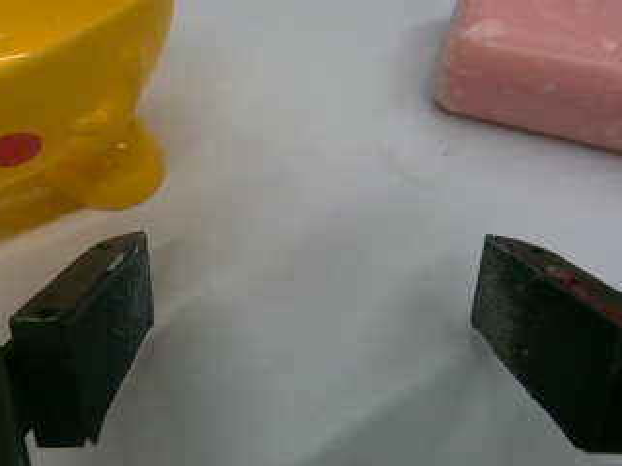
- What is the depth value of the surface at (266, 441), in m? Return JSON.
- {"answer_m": 0.093}
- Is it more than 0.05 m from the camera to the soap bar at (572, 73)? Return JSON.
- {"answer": true}
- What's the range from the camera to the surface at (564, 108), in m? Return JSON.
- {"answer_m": 0.128}
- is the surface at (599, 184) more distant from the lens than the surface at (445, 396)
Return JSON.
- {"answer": true}
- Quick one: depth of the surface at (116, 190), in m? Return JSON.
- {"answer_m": 0.116}
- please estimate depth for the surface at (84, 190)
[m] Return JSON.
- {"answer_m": 0.114}
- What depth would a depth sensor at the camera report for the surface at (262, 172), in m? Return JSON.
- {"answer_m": 0.129}
